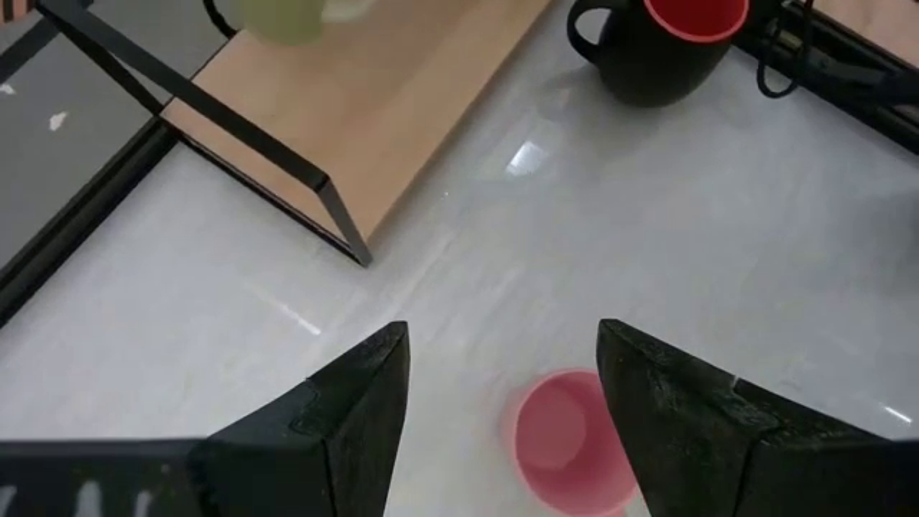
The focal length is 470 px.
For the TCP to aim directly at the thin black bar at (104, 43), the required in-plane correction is 7.6 inches left and 3.2 inches up.
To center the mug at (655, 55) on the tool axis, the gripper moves 5.7 inches right and 3.4 inches up.
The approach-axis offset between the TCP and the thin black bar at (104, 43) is 6.3 inches.
